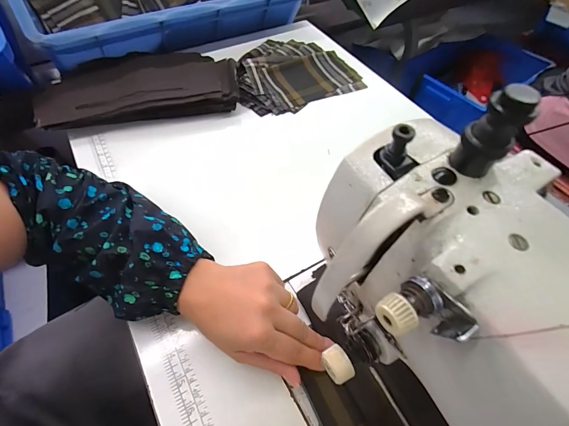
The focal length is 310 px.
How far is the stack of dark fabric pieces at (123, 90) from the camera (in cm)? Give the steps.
Opposite edges: (32, 100), (236, 79)
Actual span ~ 34.9 cm
Span in the image = sqrt((236 - 32)**2 + (100 - 79)**2) = 205 px
Distance = focal length * actual span / span in the image = 310 * 34.9 / 205 = 52.8 cm
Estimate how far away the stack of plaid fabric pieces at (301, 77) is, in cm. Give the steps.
Opposite edges: (239, 100), (366, 85)
Actual span ~ 24.1 cm
Span in the image = sqrt((366 - 239)**2 + (100 - 85)**2) = 128 px
Distance = focal length * actual span / span in the image = 310 * 24.1 / 128 = 58.4 cm
